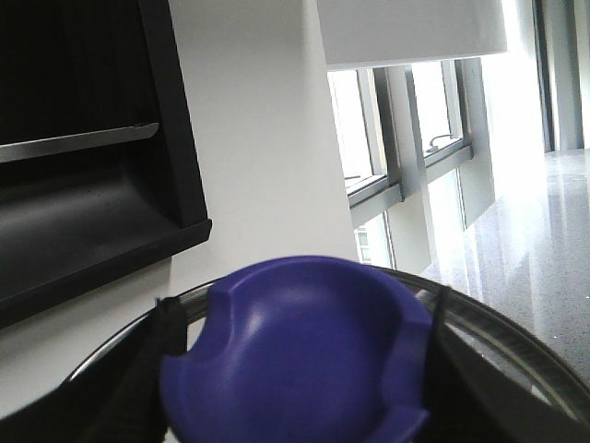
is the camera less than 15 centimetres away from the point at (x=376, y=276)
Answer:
Yes
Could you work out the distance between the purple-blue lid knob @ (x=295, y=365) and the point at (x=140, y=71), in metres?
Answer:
That's roughly 0.374 metres.
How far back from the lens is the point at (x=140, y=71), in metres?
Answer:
0.413 metres, roughly.
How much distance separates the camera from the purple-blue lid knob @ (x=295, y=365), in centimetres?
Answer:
10.2 centimetres or so.
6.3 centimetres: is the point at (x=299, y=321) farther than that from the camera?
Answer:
Yes
